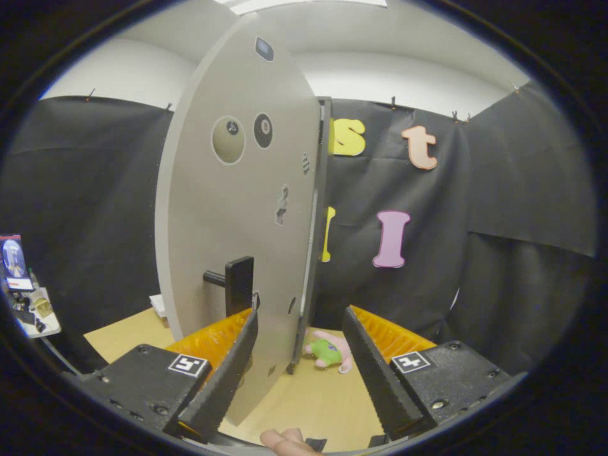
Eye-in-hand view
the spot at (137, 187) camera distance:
35 in.
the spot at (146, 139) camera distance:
34 in.
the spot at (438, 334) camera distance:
31 in.
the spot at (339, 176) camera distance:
37 in.
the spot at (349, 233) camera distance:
37 in.
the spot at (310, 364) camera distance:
25 in.
